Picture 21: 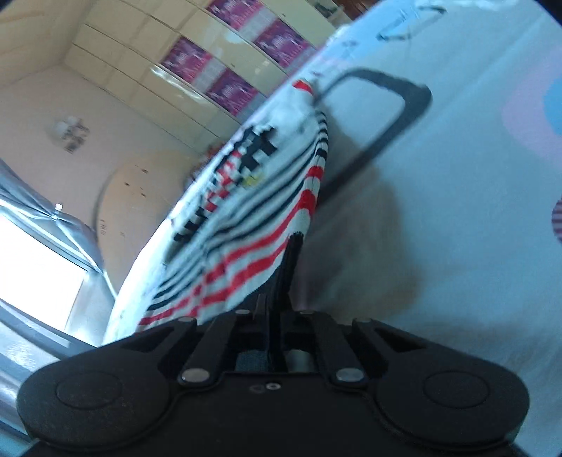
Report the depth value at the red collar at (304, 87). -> The photo places the red collar at (304, 87) at a depth of 16.1 inches.
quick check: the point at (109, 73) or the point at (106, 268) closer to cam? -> Between the point at (109, 73) and the point at (106, 268), the one more in the foreground is the point at (106, 268).
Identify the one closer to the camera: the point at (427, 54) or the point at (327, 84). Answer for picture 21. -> Of the point at (427, 54) and the point at (327, 84), the lower depth value goes to the point at (427, 54).
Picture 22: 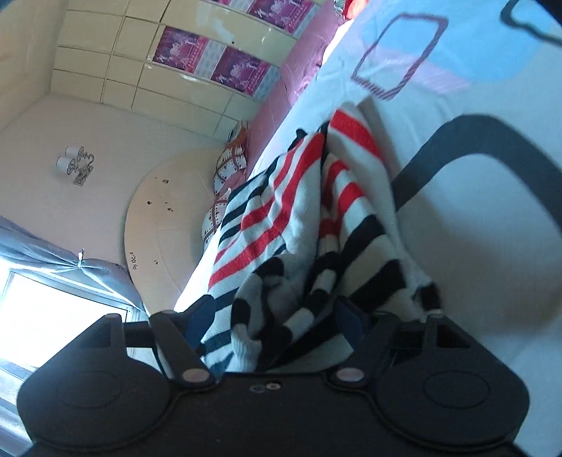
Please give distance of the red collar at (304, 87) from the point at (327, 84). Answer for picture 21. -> The point at (327, 84) lies at a distance from the red collar at (304, 87) of about 2.1 inches.
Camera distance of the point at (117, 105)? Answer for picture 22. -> The point at (117, 105) is at a depth of 83.5 inches.
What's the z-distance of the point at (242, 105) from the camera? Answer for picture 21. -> In camera coordinates, the point at (242, 105) has a depth of 99.2 inches.
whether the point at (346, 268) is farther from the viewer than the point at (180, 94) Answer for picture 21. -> No
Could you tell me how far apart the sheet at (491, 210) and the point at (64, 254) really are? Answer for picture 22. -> The distance from the sheet at (491, 210) to the point at (64, 254) is 64.4 inches.
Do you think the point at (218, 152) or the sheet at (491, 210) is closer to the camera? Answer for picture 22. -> Measured from the camera, the closer of the point at (218, 152) and the sheet at (491, 210) is the sheet at (491, 210).
